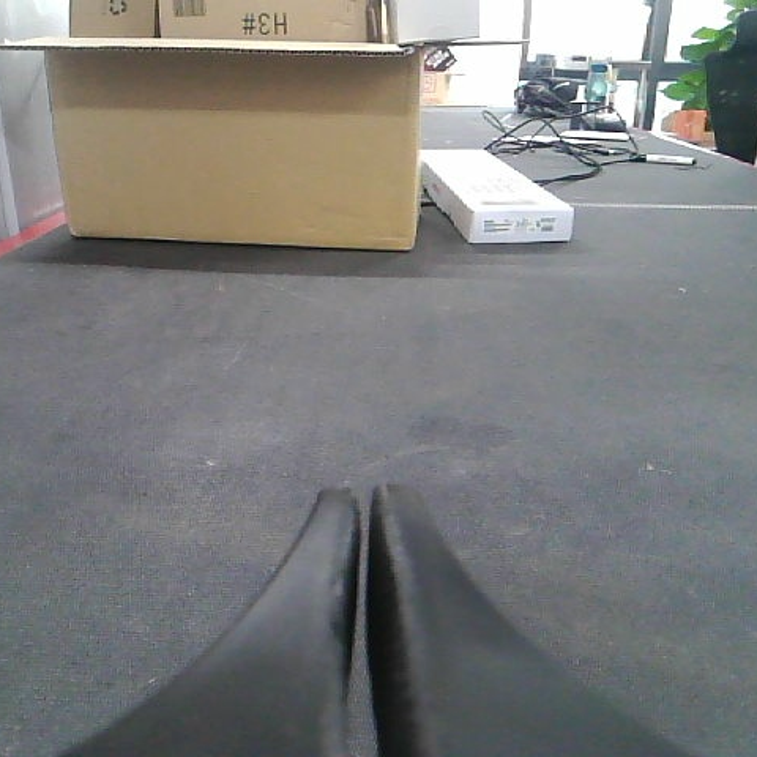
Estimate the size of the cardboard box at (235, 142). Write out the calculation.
True size ~ 45.1 cm
Edges: (56, 140), (418, 146)
Size in pixels = sqrt((418 - 56)**2 + (146 - 140)**2) = 362 px
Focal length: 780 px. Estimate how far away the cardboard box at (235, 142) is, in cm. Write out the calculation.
Depth = focal length * true size / size in pixels = 780 * 45.1 / 362 = 97.2 cm
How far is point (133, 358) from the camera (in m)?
0.66
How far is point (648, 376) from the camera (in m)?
0.63
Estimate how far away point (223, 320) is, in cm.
74.7
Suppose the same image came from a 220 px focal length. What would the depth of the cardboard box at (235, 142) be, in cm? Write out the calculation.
Depth = focal length * true size / size in pixels = 220 * 45.1 / 362 = 27.4 cm
